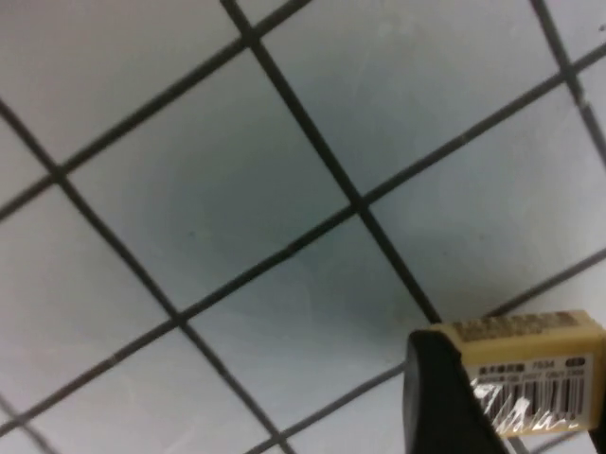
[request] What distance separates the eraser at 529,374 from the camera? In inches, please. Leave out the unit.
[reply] 4.5
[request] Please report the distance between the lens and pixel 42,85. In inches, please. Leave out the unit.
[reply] 5.0
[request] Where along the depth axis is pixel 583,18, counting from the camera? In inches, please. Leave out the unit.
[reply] 4.8
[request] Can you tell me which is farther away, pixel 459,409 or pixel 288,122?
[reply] pixel 288,122
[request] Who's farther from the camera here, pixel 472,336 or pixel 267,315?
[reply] pixel 267,315
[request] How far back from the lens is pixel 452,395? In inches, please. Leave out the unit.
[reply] 3.4
